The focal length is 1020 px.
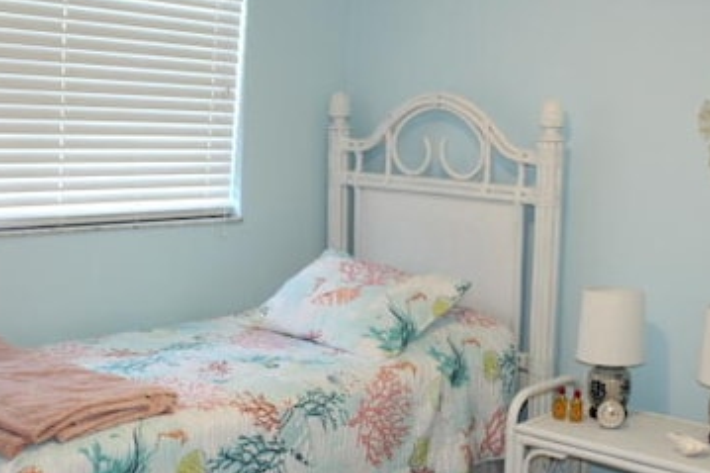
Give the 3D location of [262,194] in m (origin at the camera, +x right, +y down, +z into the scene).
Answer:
(-0.34, -0.15, 3.87)

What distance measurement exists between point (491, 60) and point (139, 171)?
4.24 feet

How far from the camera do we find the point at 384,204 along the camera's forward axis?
3.87 m

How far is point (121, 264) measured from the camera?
3.45 metres

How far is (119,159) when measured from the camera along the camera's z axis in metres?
3.46

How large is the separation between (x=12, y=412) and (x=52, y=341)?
39.0 inches

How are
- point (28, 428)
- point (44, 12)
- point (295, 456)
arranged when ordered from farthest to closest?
1. point (44, 12)
2. point (295, 456)
3. point (28, 428)

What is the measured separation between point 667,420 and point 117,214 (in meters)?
1.90

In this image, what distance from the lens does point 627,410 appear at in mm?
3045

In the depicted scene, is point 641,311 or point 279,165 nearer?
point 641,311

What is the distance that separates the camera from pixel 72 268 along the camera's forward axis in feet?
10.9

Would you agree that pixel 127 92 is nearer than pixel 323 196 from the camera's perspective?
Yes

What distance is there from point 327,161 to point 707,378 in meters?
1.82

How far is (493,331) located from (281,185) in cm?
106

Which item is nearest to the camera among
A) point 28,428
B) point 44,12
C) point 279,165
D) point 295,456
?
point 28,428

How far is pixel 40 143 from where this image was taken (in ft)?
10.6

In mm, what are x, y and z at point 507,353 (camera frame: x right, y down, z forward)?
(508, 389, 3350)

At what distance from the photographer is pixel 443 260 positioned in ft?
12.1

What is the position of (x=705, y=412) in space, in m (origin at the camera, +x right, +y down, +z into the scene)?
(1.13, 0.57, 3.17)

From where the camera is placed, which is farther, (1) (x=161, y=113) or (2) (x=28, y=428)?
(1) (x=161, y=113)

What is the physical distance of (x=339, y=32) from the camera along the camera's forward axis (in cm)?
408

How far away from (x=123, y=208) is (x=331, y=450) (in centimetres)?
121

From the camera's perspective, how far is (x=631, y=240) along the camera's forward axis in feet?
10.9
